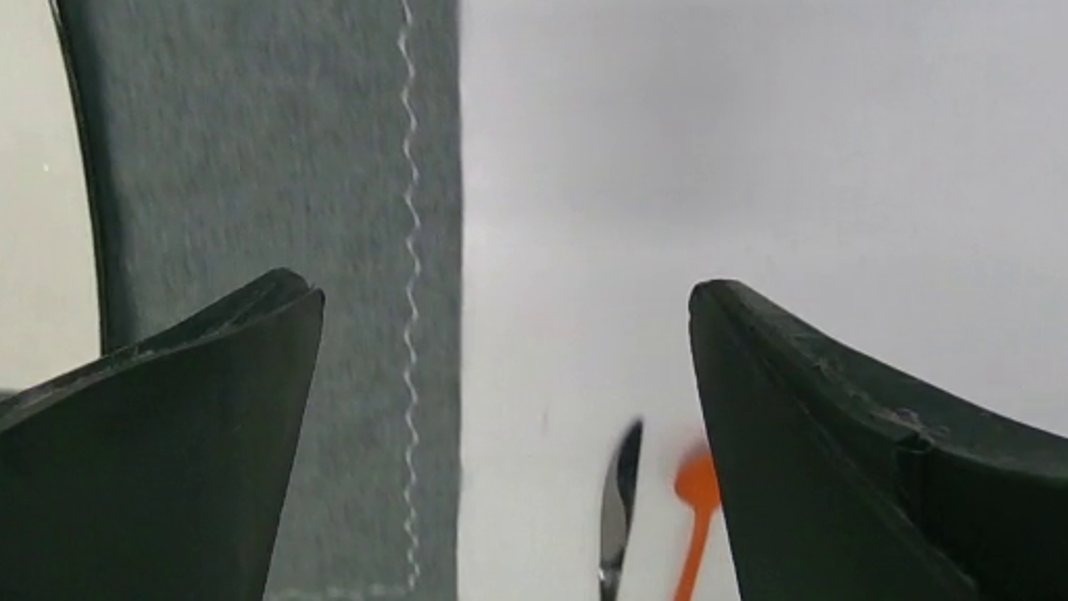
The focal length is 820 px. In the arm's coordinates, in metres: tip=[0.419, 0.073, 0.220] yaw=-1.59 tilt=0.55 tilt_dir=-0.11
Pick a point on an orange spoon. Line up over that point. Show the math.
Orange spoon: at (697, 485)
Where the gripper would land: (479, 70)
Error right in the image ≈ 0.108 m
Error up in the image ≈ -0.209 m
Image right, in the arm's axes = (cos(yaw), sin(yaw)) = (cos(-1.59), sin(-1.59)) = (-0.019, -1.000)
Image up, in the arm's axes = (-sin(yaw), cos(yaw)) = (1.000, -0.019)
Move = error right × image right + error up × image up = 0.108 × (-0.019, -1.000) + (-0.209) × (1.000, -0.019) = (-0.211, -0.104) m
Target = tip + move = (0.419, 0.073) + (-0.211, -0.104) = (0.208, -0.031) m
Distance to move = √((-0.211)² + (-0.104)²) = 0.235 m
Already lined up (within 0.02 m)? 0.235 ≥ 0.02, so no
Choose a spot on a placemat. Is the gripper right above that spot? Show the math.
Placemat: at (276, 126)
Where the gripper would land: (479, 70)
Error right in the image ≈ -0.087 m
Error up in the image ≈ -0.023 m
Image right, in the arm's axes = (cos(yaw), sin(yaw)) = (cos(-1.59), sin(-1.59)) = (-0.019, -1.000)
Image up, in the arm's axes = (-sin(yaw), cos(yaw)) = (1.000, -0.019)
Move = error right × image right + error up × image up = -0.087 × (-0.019, -1.000) + (-0.023) × (1.000, -0.019) = (-0.021, 0.087) m
Target = tip + move = (0.419, 0.073) + (-0.021, 0.087) = (0.398, 0.160) m
Distance to move = √((-0.021)² + 0.087²) = 0.089 m
Lined up (within 0.02 m)? 0.089 ≥ 0.02, so no
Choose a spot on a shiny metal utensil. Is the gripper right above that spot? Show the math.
Shiny metal utensil: at (618, 489)
Where the gripper would land: (479, 70)
Error right in the image ≈ 0.068 m
Error up in the image ≈ -0.214 m
Image right, in the arm's axes = (cos(yaw), sin(yaw)) = (cos(-1.59), sin(-1.59)) = (-0.019, -1.000)
Image up, in the arm's axes = (-sin(yaw), cos(yaw)) = (1.000, -0.019)
Move = error right × image right + error up × image up = 0.068 × (-0.019, -1.000) + (-0.214) × (1.000, -0.019) = (-0.215, -0.064) m
Target = tip + move = (0.419, 0.073) + (-0.215, -0.064) = (0.204, 0.009) m
Distance to move = √((-0.215)² + (-0.064)²) = 0.224 m
Lined up (within 0.02 m)? 0.224 ≥ 0.02, so no
